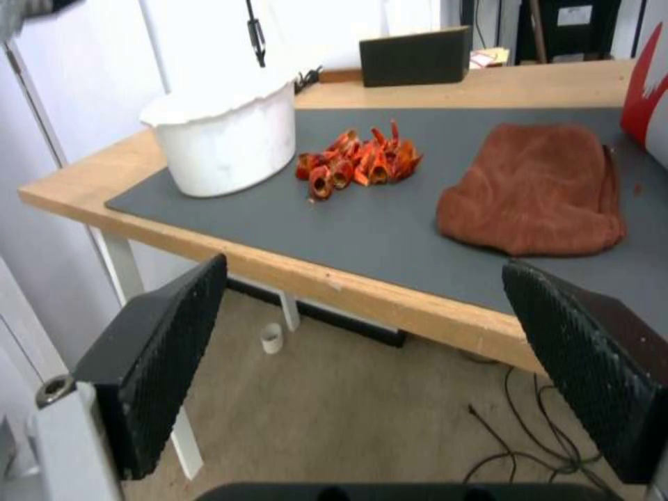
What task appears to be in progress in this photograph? A gripper appears to be positioned to handle or tidy the items on a table, although the exact task is not certain.
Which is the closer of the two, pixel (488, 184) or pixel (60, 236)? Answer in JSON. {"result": "pixel (488, 184)"}
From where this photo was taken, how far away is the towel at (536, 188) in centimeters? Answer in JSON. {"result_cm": 30.8}
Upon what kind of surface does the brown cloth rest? A dark grey mat on a wooden-edged table
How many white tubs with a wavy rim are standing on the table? There is one white tub with a wavy rim on the table.
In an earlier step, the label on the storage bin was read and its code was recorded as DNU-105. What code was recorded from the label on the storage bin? DNU-105
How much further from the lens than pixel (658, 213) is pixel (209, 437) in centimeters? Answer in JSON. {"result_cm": 86.4}
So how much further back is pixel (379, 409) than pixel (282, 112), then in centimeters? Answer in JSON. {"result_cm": 63.1}
